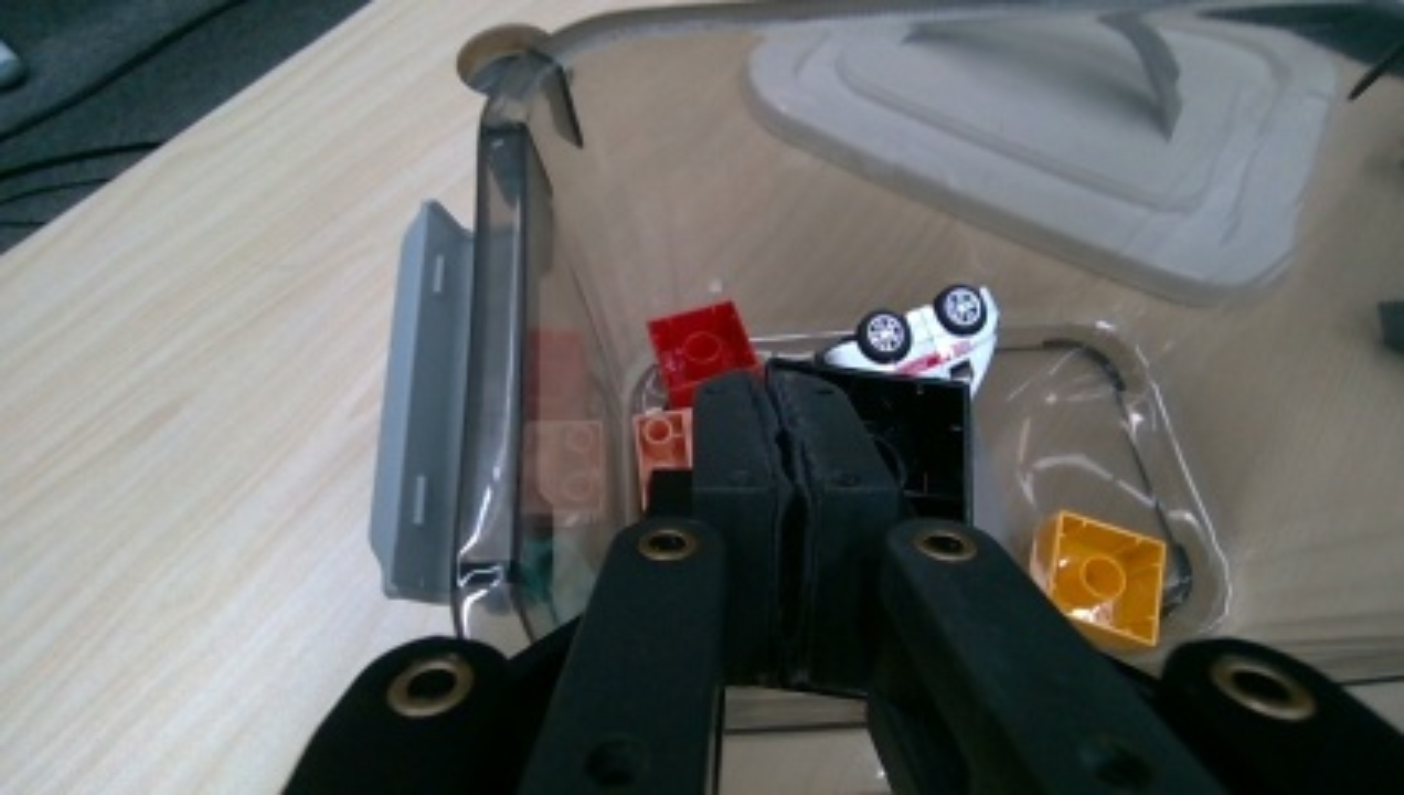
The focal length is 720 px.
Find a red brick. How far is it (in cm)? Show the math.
Location: (710, 346)
Opposite edges: (657, 368), (748, 338)
Apparent size = √((748 − 657)² + (368 − 338)²) = 96 px
Real size ≈ 3.3 cm
Distance from the camera = focal length × real size ÷ apparent size = 720 × 3.3 ÷ 96 = 24.8 cm
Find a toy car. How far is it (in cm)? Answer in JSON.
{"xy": [918, 329], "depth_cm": 22.7}
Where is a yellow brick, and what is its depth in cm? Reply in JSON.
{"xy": [1101, 574], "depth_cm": 21.8}
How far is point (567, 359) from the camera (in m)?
0.173
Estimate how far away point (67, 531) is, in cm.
24.7
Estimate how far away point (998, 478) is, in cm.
25.4
